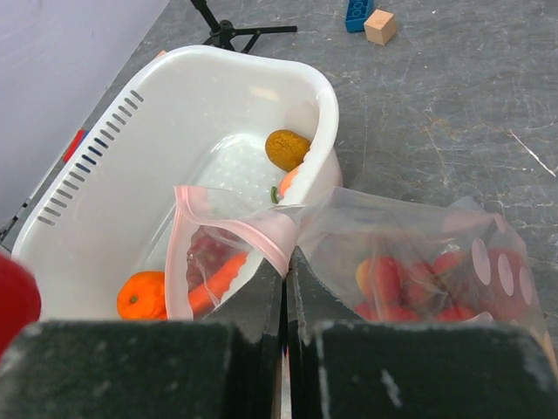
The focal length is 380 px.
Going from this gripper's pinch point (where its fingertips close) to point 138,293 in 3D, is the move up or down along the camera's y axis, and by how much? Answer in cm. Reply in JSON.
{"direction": "down", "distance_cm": 7.9}

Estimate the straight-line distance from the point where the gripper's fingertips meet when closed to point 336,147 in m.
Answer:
0.352

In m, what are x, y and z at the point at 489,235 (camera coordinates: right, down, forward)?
(0.212, 0.026, 0.371)

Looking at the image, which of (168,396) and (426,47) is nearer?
(168,396)

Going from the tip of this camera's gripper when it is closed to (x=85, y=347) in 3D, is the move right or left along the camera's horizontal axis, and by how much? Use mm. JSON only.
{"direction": "left", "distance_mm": 20}

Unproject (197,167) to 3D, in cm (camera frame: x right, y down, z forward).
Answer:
(-11.7, -6.1, 54.8)

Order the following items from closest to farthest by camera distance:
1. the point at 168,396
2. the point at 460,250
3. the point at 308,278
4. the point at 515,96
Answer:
the point at 168,396 < the point at 308,278 < the point at 460,250 < the point at 515,96

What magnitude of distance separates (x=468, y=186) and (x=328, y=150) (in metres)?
0.188

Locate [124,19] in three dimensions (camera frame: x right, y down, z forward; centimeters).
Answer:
(-33.2, -40.7, 81.4)

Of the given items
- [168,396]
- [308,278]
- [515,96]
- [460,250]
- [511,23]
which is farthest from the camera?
[511,23]

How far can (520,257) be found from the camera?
0.349m

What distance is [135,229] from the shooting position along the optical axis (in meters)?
0.504

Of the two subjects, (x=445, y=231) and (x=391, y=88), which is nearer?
(x=445, y=231)

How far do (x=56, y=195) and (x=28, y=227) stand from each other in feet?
0.142

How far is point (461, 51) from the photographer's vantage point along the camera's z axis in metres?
0.466

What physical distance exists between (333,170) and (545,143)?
225 mm

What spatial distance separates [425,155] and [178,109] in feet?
1.017

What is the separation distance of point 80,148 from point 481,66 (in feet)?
1.585

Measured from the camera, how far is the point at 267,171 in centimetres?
50.6

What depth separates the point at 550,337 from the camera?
12.39 inches

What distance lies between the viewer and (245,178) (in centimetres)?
51.6

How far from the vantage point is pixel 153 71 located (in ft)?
1.466

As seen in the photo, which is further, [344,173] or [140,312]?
[344,173]

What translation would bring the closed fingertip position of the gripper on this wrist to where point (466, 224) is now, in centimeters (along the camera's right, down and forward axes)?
(19.1, -0.1, 23.4)

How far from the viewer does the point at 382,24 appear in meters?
0.497

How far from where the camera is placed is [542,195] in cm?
36.3

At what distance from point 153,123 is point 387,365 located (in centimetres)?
49.1
